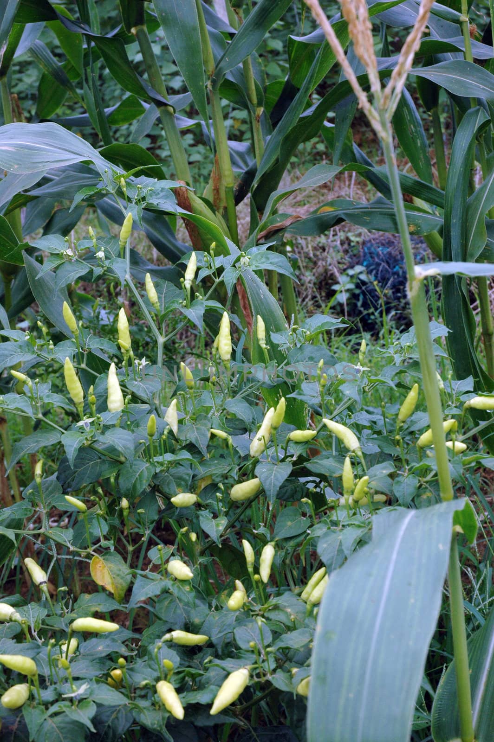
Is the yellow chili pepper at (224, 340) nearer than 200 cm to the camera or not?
Yes.
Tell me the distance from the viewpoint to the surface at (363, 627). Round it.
I'd say 71 cm.
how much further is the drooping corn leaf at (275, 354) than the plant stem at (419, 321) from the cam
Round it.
The gap is 32 cm.
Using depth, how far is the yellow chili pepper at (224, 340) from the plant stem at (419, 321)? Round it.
My estimate is 28 cm.
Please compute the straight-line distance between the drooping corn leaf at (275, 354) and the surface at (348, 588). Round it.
Estimated: 39 cm.
